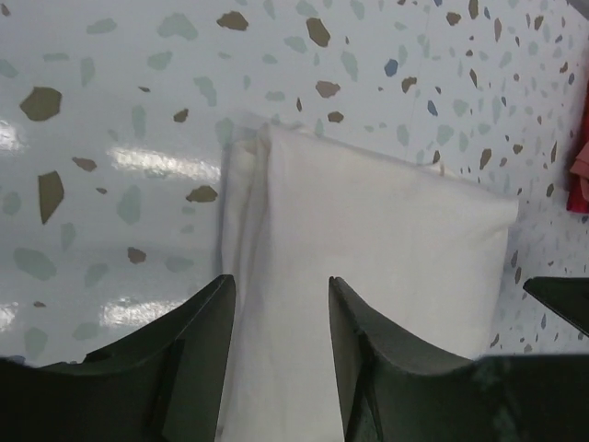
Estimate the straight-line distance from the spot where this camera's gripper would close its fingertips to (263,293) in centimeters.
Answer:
10.6

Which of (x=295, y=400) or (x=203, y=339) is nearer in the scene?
(x=203, y=339)

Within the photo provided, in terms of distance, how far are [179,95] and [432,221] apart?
9.17 inches

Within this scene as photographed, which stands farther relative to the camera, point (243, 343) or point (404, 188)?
point (404, 188)

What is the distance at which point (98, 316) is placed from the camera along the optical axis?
19.9 centimetres

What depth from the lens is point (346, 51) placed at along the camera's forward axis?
261 mm

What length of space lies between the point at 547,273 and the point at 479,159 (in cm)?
21.2

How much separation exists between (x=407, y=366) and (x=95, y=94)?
199mm

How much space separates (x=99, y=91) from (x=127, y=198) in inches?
2.26

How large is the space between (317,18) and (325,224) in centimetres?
14.4

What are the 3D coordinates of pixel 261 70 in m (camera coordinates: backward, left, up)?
(-0.230, 0.025, 0.099)

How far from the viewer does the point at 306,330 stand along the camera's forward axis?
10.68 inches

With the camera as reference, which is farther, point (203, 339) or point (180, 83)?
point (180, 83)

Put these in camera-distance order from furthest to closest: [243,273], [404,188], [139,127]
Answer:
[404,188] → [243,273] → [139,127]

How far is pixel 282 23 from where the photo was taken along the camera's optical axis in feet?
0.764

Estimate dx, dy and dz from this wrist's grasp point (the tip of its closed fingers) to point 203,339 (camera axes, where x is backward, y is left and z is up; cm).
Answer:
(5.0, 1.8, -0.7)

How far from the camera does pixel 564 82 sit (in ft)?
1.376

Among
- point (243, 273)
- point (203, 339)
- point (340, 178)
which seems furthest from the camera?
point (340, 178)

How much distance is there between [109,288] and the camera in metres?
0.200

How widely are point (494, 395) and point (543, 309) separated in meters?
0.528

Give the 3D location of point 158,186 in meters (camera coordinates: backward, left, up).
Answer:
(-0.207, 0.082, 0.022)

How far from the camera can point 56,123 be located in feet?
0.586

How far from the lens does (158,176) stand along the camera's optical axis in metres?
0.206

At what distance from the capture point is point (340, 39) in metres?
0.257

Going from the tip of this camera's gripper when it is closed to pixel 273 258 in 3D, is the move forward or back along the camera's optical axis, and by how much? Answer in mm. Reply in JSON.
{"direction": "forward", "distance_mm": 102}

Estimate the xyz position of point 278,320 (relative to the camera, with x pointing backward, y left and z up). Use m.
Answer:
(-0.258, 0.016, -0.070)

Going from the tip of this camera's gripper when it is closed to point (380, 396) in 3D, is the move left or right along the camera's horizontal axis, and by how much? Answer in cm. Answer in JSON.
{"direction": "right", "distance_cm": 2.2}
